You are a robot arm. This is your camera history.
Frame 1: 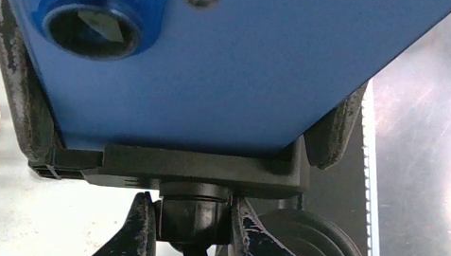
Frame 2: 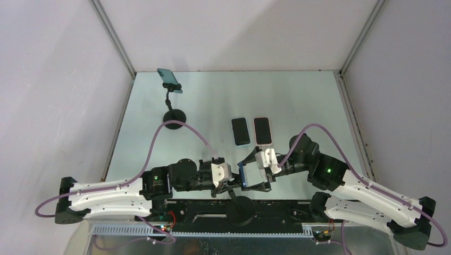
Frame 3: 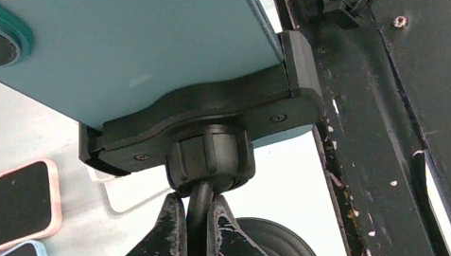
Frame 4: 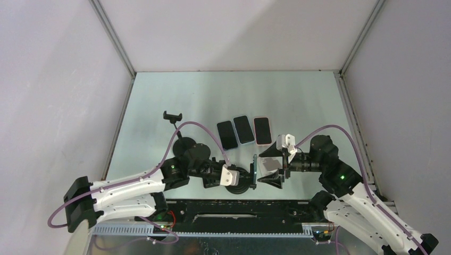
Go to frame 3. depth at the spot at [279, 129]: 14 centimetres
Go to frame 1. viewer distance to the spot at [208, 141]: 12 centimetres
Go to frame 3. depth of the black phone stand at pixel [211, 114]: 12 centimetres
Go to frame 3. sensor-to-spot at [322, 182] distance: 31 centimetres
